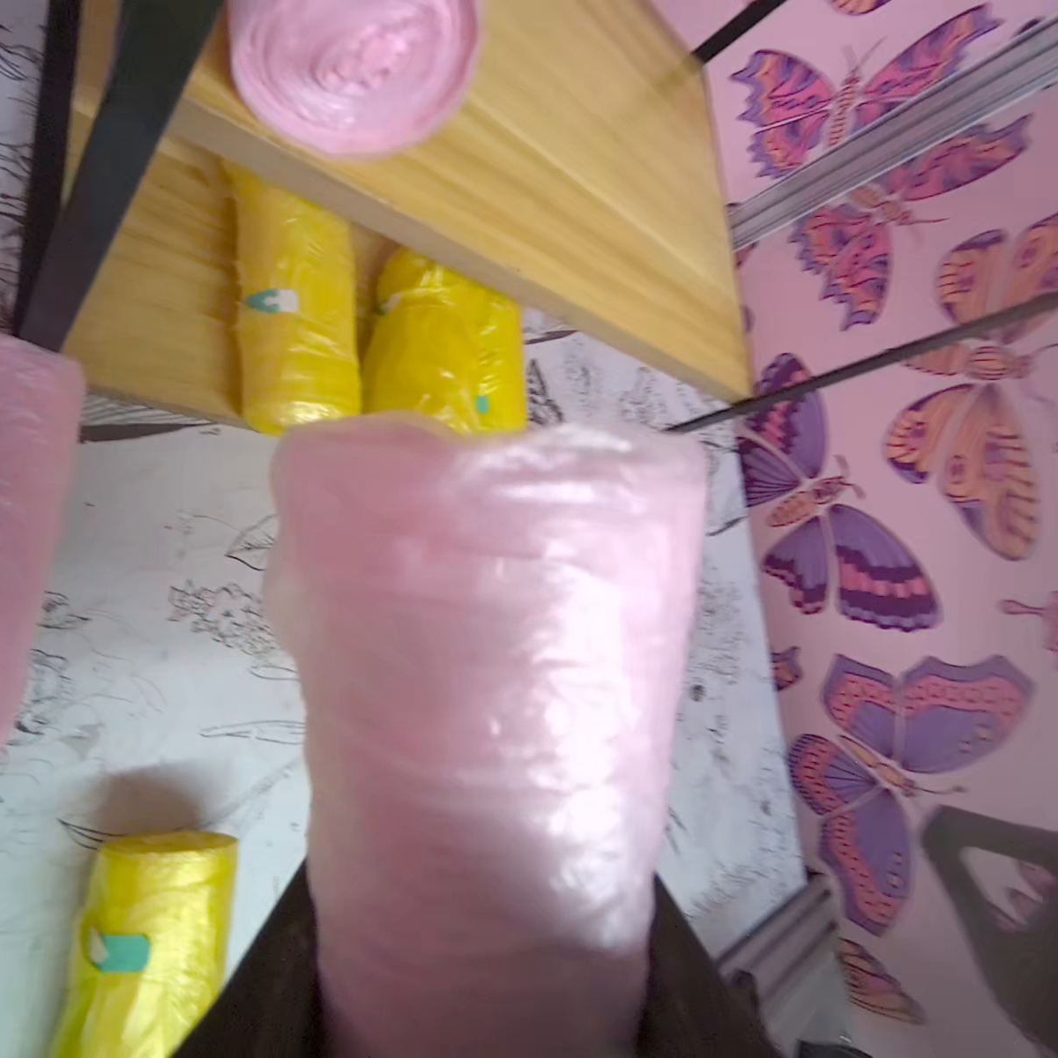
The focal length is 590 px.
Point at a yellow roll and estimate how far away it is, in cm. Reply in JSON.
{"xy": [297, 321], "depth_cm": 27.5}
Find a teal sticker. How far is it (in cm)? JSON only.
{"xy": [121, 953], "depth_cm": 19.9}
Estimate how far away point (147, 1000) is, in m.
0.198
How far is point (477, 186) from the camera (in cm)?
18.8
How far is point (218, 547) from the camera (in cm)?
28.5
